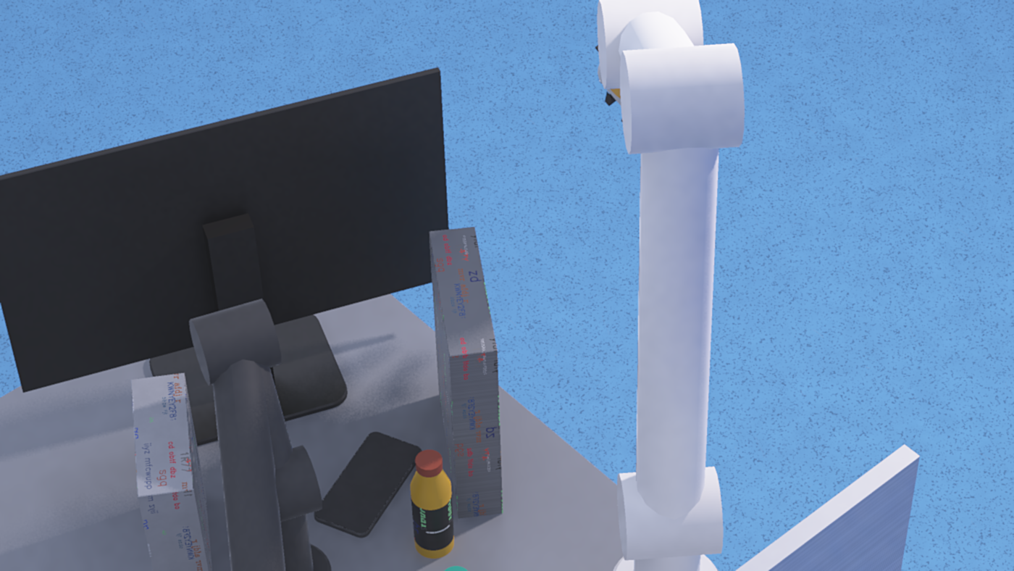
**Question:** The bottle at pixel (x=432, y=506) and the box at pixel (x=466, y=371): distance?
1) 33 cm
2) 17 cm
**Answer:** 2)

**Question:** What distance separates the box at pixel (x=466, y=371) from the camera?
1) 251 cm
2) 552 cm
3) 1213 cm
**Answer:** 1)

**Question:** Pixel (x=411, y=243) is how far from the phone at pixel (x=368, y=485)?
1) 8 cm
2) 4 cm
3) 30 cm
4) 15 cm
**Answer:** 3)

